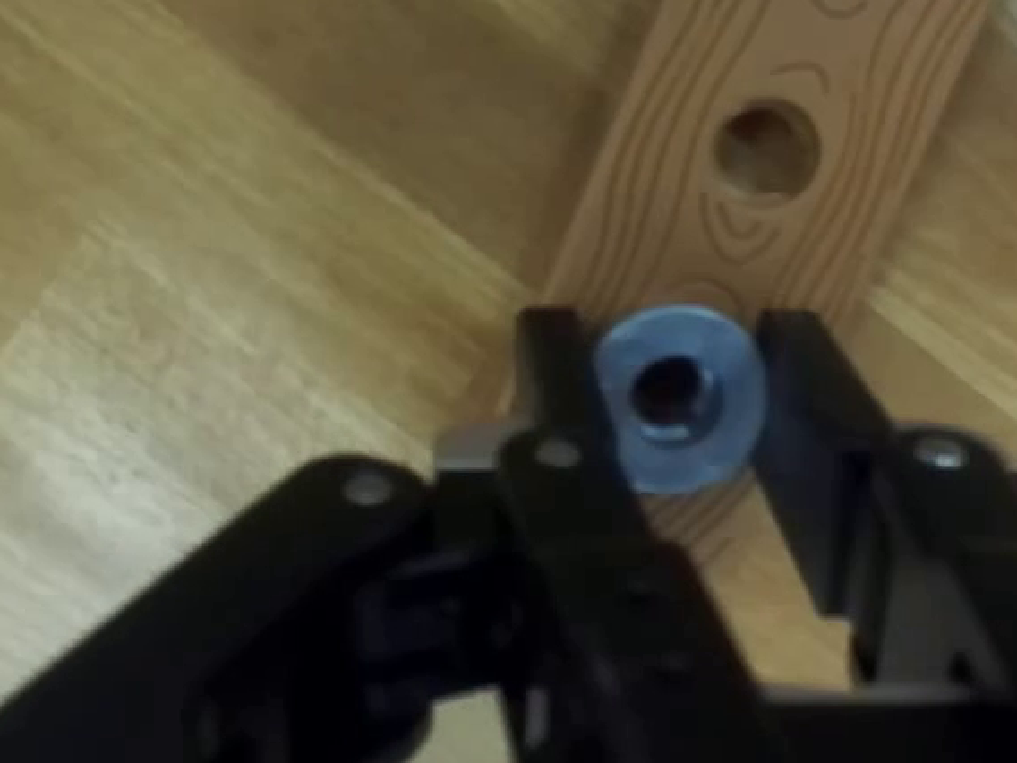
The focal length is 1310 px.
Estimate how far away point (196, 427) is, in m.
0.181
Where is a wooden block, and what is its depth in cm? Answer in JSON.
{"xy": [815, 40], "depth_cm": 17.1}
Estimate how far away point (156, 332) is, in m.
0.178
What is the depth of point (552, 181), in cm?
17.7
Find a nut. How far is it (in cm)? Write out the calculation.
Pixel: (709, 459)
Edges: (663, 307), (710, 486)
Apparent span = √((710 − 663)² + (486 − 307)²) = 185 px
True span ≈ 2.4 cm
Distance = focal length × true span / apparent span = 1310 × 2.4 / 185 = 17.0 cm
